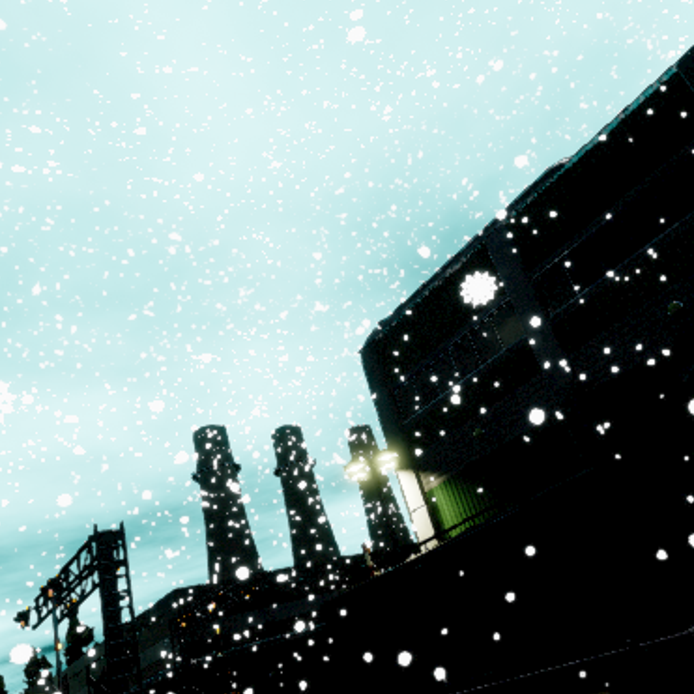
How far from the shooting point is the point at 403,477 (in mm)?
23897

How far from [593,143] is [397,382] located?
11800mm

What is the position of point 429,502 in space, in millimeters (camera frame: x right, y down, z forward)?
(3354, 6118, 22899)

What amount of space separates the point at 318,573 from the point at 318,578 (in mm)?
418

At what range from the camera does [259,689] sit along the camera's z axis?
39735 mm

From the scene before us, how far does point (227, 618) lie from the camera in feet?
135

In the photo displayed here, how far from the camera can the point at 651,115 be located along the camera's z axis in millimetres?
17073

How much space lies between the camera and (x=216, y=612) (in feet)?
108

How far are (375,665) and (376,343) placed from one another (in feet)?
43.1

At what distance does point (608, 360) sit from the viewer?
17.4 m

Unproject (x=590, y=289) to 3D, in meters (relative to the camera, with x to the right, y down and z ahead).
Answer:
(7.78, -1.79, 18.17)

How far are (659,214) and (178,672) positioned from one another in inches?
1444

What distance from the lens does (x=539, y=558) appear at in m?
13.0

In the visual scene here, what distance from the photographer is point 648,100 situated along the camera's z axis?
678 inches

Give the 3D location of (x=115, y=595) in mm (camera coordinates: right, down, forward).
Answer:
(-6965, 7740, 19230)

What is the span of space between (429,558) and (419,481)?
7.77 meters

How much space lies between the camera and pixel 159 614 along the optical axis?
41.7m
